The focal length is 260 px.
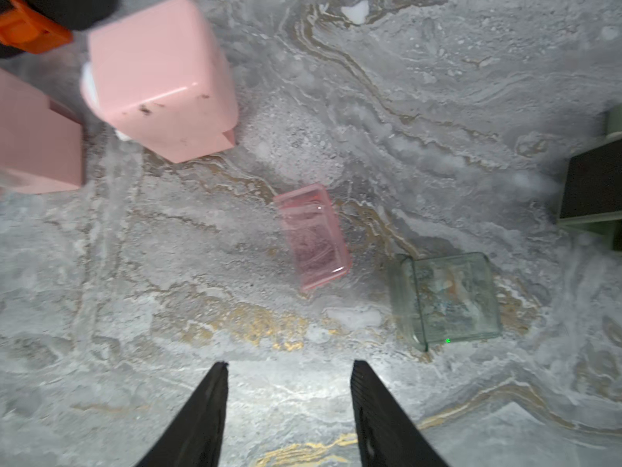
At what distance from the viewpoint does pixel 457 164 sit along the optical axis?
19.8 centimetres

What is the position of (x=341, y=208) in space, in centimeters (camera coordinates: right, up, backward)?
(2.2, 1.8, -19.9)

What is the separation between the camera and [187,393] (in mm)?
192

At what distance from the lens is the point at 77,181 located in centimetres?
19.9

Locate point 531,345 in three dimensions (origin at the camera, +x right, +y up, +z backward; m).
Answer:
(0.148, -0.070, -0.190)

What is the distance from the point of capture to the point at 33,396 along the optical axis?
7.68 inches

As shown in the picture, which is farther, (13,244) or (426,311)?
(13,244)

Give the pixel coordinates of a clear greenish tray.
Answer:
(448, 299)

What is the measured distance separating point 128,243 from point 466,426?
0.910 ft

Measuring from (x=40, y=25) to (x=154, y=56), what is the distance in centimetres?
16.0

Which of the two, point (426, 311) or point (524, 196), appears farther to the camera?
point (524, 196)

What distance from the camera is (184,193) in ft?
0.665

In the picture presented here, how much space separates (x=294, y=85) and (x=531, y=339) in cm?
24.1

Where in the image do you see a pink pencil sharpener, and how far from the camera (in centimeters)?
[161,81], 12.7 centimeters

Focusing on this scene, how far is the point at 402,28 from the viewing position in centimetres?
20.6

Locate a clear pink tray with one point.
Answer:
[314,236]

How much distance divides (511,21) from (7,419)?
488 millimetres

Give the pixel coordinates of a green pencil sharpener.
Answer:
[617, 182]

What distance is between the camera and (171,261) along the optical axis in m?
0.199

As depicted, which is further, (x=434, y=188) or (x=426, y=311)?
(x=434, y=188)

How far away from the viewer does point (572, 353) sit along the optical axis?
189mm
